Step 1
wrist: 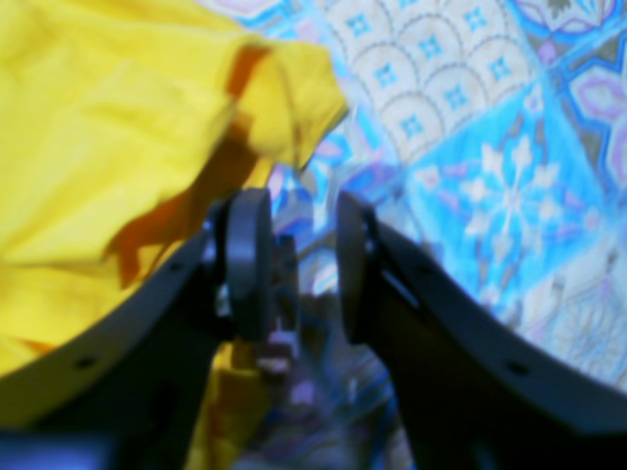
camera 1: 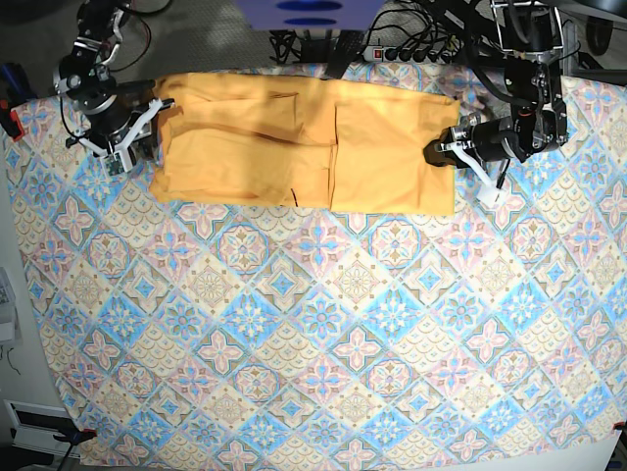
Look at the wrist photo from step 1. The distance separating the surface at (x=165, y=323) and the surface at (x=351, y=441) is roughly 6 in.
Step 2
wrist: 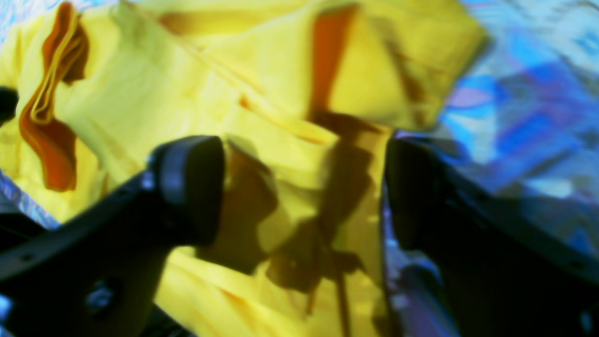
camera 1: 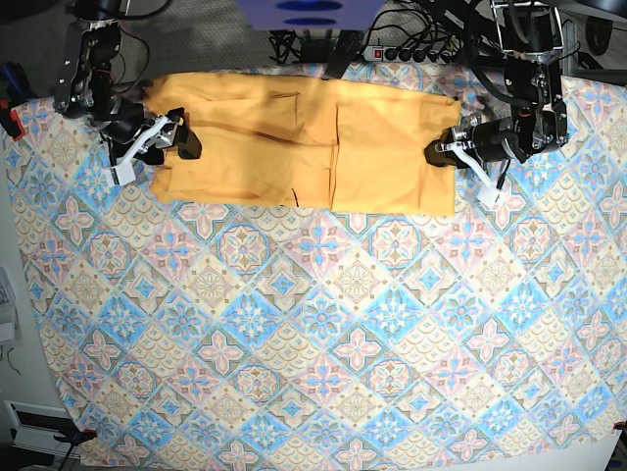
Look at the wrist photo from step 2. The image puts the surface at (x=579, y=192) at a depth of 3 in.
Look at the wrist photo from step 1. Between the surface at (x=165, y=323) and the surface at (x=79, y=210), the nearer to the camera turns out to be the surface at (x=165, y=323).
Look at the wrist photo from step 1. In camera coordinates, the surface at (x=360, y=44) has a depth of 7 in.
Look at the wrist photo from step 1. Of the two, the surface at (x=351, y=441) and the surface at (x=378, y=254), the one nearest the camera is the surface at (x=378, y=254).
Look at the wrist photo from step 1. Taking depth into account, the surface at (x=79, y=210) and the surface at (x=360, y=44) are 6 in apart.
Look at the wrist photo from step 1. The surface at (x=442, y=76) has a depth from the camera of 7 in.
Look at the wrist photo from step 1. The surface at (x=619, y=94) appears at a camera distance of 8 in.
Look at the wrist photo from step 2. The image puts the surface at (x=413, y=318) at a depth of 4 in.
